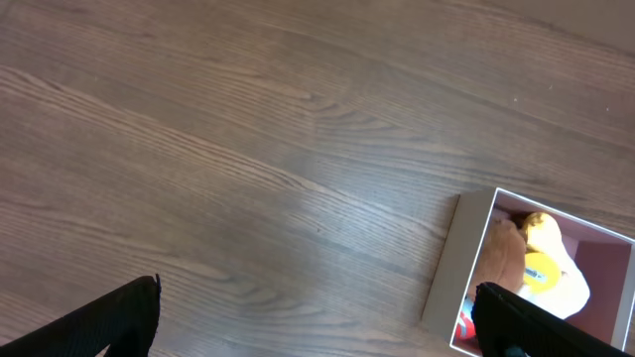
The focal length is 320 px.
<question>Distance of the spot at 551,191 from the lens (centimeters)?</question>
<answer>The spot at 551,191 sits about 47.9 cm away.</answer>
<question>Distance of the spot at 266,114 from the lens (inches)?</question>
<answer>Maybe 18.5 in.</answer>
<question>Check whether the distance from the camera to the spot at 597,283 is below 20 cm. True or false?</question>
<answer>false</answer>
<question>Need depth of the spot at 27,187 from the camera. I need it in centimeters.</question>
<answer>The depth is 43.5 cm.</answer>
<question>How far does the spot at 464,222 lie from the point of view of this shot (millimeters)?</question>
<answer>The camera is 425 mm from the spot at 464,222.</answer>
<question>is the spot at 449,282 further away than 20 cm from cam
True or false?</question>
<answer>true</answer>
